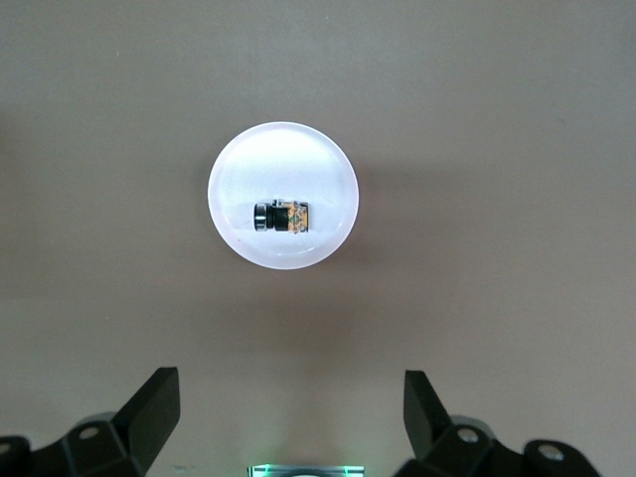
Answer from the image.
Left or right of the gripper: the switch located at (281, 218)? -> left
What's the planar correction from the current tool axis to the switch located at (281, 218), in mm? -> 34 mm to the left / 51 mm up
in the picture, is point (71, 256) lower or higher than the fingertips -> higher
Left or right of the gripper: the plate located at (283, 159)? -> left
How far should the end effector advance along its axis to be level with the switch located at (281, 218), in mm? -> 314 mm
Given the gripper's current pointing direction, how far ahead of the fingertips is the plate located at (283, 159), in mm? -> 326 mm
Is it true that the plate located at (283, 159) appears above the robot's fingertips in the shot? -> yes
